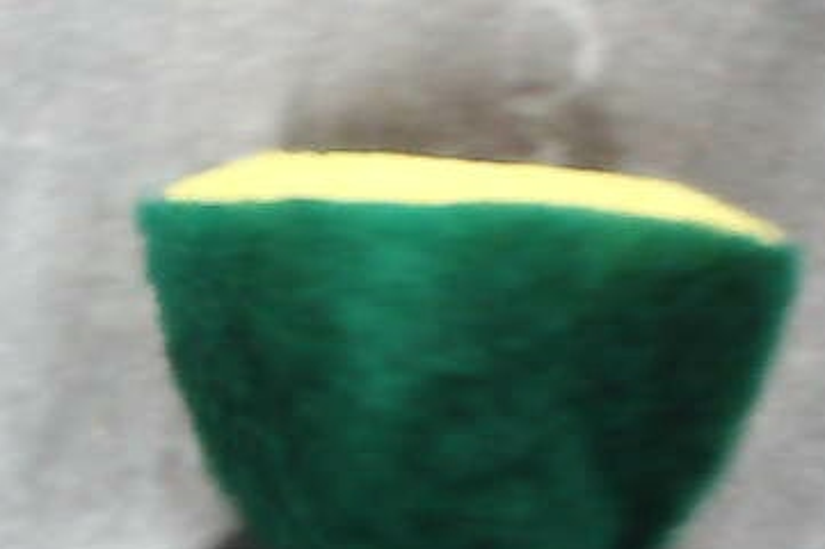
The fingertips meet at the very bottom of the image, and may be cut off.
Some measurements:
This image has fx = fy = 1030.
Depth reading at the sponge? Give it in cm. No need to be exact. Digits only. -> 10
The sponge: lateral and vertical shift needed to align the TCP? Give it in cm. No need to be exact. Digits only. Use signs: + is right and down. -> (0, -3)
